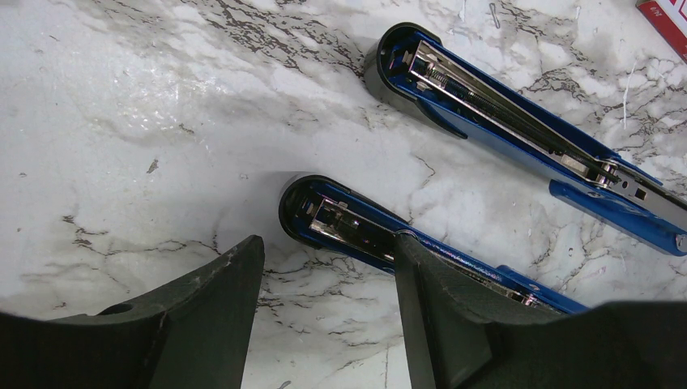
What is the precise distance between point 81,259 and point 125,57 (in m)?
0.079

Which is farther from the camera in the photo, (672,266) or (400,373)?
(672,266)

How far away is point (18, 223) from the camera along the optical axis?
127 millimetres

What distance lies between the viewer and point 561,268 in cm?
22.5

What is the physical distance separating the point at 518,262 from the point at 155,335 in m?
0.205

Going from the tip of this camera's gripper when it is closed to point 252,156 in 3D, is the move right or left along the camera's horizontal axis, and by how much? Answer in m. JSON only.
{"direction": "left", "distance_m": 0.033}

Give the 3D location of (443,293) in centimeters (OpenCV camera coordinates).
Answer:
(2.3, 2.3, 8.4)

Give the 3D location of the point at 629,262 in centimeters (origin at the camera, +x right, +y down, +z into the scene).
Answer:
(20.2, 4.6, 24.7)

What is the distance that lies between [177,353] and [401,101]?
11.8cm

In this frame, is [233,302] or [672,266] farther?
[672,266]

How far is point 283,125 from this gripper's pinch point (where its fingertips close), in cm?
5.4

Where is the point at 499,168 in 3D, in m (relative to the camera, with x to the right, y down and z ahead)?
(0.084, -0.017, 0.192)

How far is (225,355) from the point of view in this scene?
98 mm

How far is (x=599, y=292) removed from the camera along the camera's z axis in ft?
0.796

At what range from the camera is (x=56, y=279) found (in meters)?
0.134

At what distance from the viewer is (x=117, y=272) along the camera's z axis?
140mm

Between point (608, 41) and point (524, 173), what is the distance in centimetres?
9.1

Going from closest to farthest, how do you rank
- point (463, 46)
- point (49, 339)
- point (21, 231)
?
point (49, 339), point (21, 231), point (463, 46)

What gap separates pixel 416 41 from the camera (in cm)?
13.5

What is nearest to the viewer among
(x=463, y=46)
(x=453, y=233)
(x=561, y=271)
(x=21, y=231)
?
(x=21, y=231)

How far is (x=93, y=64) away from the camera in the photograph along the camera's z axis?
12.4 cm

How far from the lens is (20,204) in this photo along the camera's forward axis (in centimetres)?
12.6

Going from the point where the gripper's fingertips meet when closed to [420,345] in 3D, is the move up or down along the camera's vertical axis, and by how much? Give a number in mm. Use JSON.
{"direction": "down", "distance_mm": 24}

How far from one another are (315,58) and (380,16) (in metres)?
0.036

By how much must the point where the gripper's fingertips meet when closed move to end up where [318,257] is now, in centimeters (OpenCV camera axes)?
(-0.6, 0.9, 1.9)

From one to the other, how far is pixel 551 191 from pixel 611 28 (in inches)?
3.87
